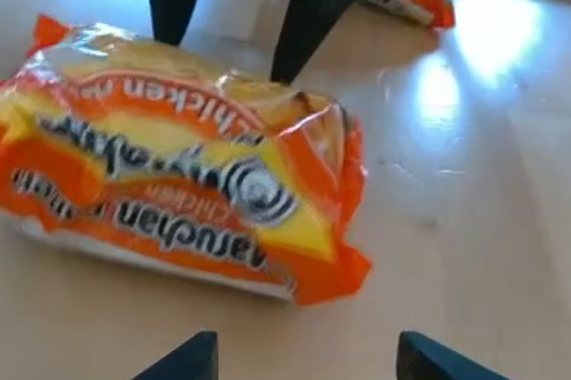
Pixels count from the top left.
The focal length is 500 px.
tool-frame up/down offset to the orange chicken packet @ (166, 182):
2.8 cm up.
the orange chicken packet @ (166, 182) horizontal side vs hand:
Left.
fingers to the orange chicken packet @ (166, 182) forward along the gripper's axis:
4.9 cm.
